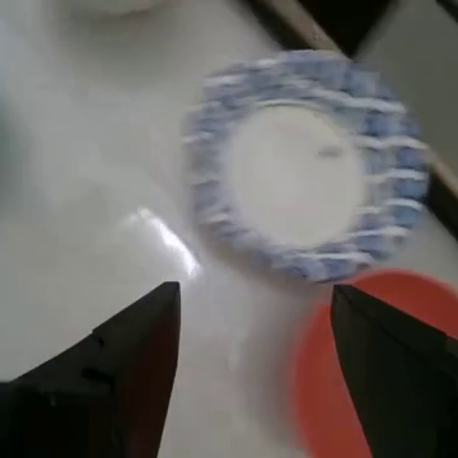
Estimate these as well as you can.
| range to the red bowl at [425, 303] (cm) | 29.9 |
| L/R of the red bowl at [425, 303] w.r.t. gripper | right |
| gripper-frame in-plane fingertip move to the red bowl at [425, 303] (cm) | 14.3 to the right, then 9.9 down |
